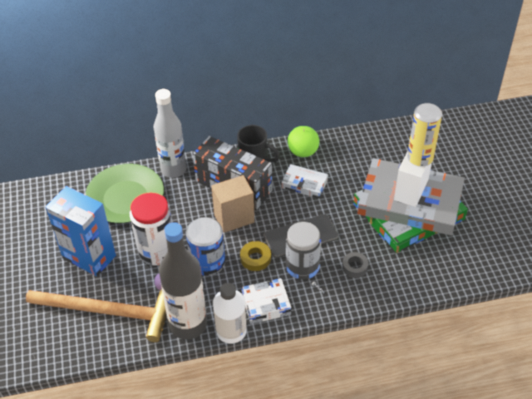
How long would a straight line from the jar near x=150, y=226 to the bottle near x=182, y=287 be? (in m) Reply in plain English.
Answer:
approx 0.20 m
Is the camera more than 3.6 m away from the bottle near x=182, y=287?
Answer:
No
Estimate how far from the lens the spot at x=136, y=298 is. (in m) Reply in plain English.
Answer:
Estimated at 1.71 m.
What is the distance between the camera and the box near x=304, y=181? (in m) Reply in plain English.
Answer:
Approximately 1.89 m.
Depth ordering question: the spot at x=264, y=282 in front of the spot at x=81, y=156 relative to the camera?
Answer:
Yes
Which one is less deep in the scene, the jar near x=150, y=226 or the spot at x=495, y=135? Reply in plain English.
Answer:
The jar near x=150, y=226 is in front.
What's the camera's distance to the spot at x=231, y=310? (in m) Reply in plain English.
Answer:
1.56 m, roughly.
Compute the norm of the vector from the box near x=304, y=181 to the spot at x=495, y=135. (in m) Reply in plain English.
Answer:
0.49 m
